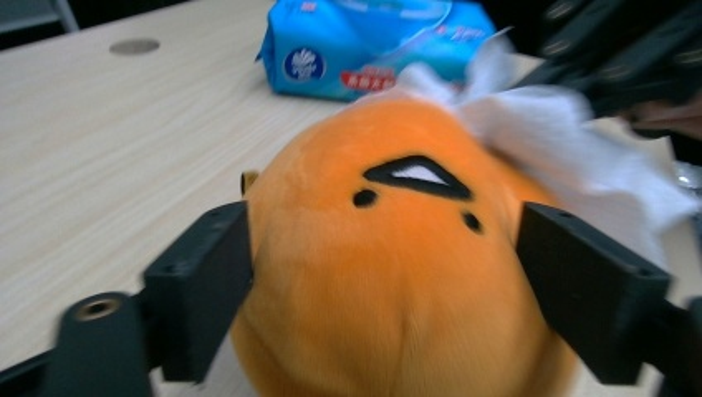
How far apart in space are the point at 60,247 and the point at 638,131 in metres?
0.32

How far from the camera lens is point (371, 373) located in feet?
0.24

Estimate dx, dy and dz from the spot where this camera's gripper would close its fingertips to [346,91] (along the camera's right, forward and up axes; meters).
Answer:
(-0.013, 0.195, 0.099)

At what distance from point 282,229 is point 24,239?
0.625ft

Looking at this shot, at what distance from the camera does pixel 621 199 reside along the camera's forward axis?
0.11m

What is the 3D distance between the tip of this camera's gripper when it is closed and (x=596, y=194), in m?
0.07

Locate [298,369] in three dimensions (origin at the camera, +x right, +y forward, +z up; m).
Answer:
(-0.012, 0.079, -0.038)

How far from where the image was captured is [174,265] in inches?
2.38

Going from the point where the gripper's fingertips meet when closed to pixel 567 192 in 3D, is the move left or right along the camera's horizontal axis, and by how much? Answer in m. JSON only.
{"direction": "right", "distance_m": 0.062}

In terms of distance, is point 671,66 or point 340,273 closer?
point 340,273

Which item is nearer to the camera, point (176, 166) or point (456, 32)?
point (176, 166)

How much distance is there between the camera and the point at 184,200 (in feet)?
0.72

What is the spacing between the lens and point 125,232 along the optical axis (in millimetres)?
198

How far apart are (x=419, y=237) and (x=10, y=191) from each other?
0.26m

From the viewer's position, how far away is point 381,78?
0.967 ft

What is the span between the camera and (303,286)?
8.0cm

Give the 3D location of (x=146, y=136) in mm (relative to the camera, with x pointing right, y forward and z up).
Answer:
(-152, 265, 46)

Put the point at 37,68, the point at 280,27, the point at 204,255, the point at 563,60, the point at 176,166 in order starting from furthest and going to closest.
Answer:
1. the point at 37,68
2. the point at 280,27
3. the point at 176,166
4. the point at 563,60
5. the point at 204,255

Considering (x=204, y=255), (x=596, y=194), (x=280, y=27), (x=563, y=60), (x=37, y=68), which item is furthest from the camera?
(x=37, y=68)

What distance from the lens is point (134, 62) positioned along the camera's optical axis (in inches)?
14.11

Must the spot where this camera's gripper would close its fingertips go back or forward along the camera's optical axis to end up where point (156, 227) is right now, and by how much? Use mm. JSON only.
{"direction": "forward", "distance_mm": 89}

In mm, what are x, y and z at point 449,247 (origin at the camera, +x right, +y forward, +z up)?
(21, 79, -11)

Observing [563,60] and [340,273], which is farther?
[563,60]

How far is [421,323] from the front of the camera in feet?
0.24

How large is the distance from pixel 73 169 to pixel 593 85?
0.29 meters

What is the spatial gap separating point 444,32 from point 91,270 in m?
0.29
